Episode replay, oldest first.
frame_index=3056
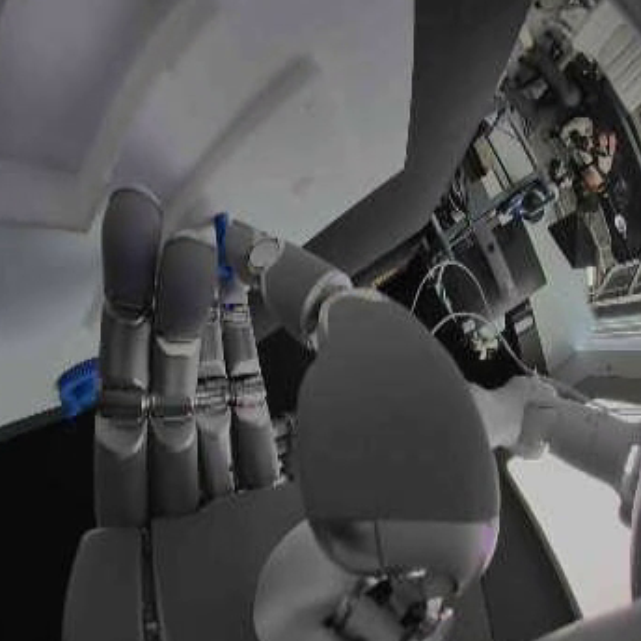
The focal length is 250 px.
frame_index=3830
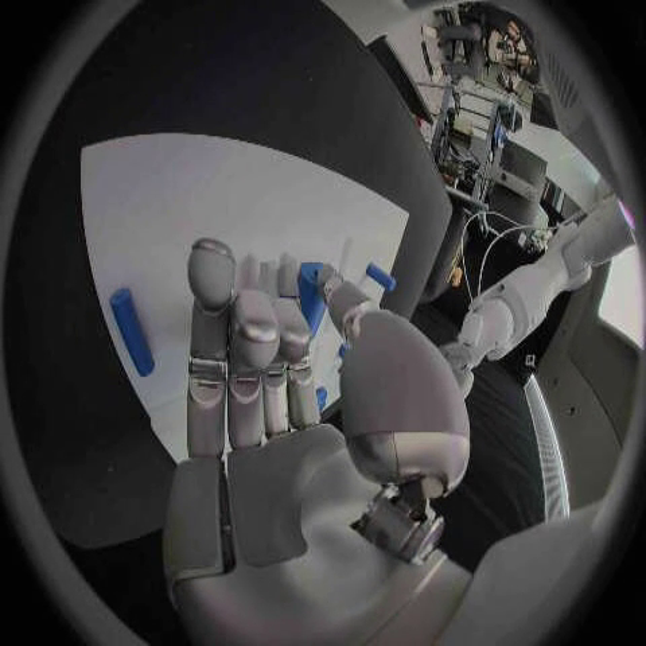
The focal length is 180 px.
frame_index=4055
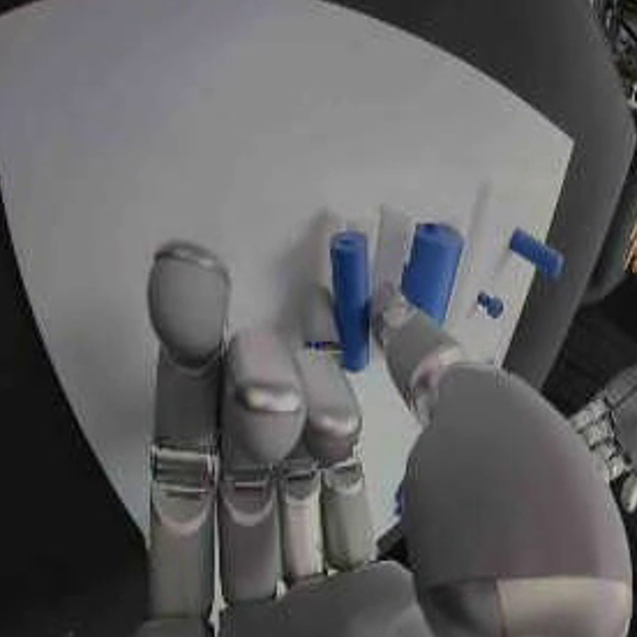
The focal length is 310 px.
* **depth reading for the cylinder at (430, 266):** 137 millimeters
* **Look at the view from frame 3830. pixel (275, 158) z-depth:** 104 millimeters
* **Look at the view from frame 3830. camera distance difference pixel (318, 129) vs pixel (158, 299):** 20 millimeters
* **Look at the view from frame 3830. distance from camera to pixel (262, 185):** 109 millimeters
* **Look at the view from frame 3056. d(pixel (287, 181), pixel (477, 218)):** 1180 millimeters
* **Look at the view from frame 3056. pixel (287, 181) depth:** 131 millimeters
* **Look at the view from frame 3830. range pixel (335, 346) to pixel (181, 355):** 229 millimeters
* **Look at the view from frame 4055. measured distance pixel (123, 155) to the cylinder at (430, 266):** 125 millimeters
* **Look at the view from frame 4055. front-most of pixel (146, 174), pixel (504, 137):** pixel (146, 174)
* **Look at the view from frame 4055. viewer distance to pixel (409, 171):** 143 millimeters
